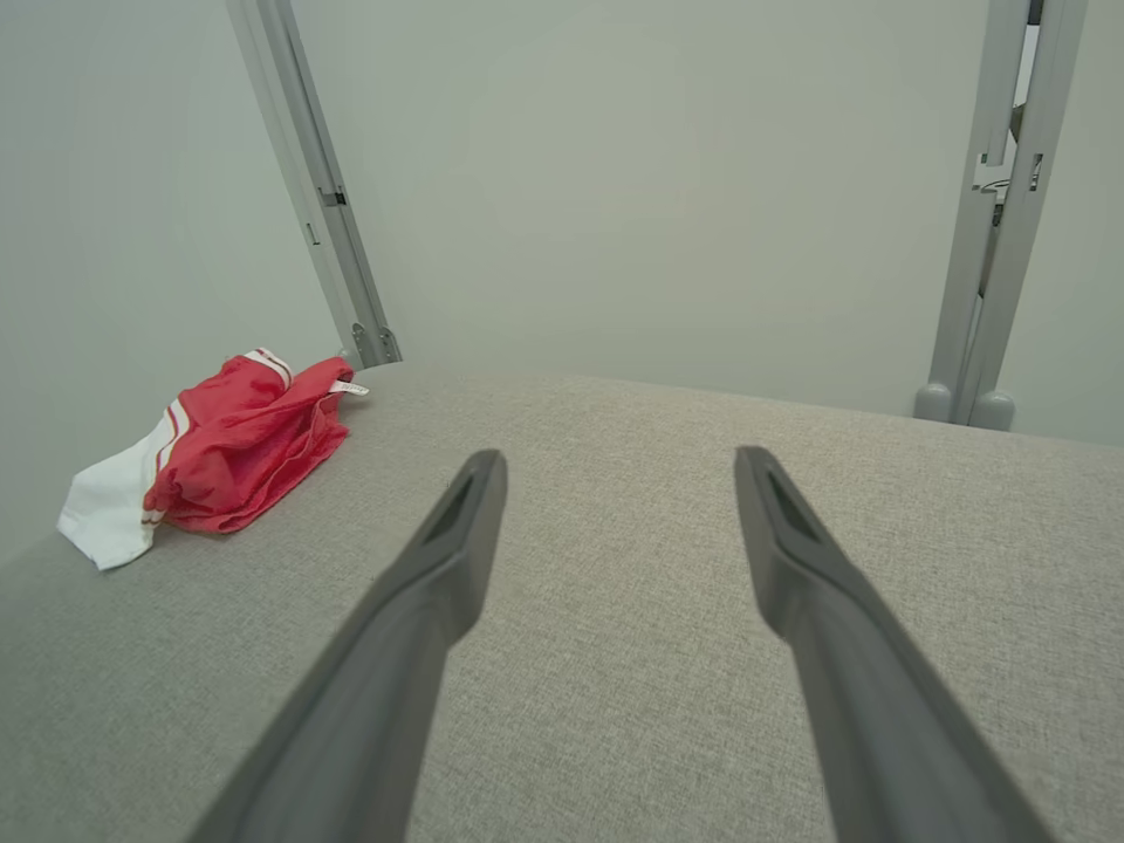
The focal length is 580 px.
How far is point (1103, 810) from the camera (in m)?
0.181
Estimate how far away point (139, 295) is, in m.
0.743
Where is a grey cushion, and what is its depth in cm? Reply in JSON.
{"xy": [1110, 581], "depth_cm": 26.0}
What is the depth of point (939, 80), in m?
0.571
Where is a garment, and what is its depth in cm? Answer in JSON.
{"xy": [247, 431], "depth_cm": 41.0}
